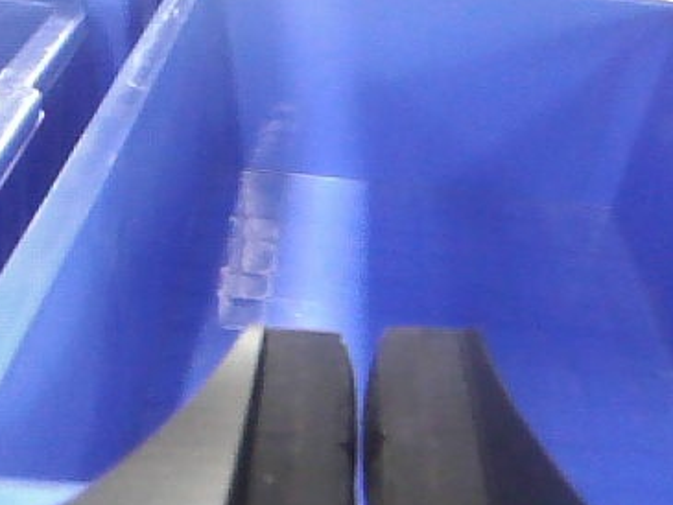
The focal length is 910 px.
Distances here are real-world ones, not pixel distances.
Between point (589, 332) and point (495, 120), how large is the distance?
0.17 metres

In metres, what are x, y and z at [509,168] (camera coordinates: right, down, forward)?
(0.129, -0.062, 0.676)

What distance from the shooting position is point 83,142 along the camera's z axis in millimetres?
380

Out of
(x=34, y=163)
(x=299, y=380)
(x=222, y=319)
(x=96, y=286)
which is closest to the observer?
(x=299, y=380)

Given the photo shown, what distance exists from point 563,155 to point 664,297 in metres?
0.14

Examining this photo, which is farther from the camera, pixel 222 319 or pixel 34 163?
pixel 222 319

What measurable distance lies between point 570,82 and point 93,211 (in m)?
0.40

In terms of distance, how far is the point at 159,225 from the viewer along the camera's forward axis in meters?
0.47

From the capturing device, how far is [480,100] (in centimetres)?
64.8

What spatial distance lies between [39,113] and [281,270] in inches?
8.32

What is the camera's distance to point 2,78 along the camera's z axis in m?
0.43

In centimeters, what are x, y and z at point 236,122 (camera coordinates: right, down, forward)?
(-7.2, -9.4, 65.5)

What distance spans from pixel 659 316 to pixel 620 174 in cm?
13.3

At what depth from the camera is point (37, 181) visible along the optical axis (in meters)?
0.44

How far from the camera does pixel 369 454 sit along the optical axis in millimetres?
97

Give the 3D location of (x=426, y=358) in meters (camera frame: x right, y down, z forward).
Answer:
(0.011, 0.012, 0.109)

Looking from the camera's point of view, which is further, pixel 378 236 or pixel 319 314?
pixel 378 236

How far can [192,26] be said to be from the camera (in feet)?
1.71

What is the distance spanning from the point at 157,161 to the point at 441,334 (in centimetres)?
35.4

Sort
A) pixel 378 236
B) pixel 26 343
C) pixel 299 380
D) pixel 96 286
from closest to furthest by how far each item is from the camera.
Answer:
pixel 299 380 < pixel 26 343 < pixel 96 286 < pixel 378 236

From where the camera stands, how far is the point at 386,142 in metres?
0.67

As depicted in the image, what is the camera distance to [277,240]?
0.62m
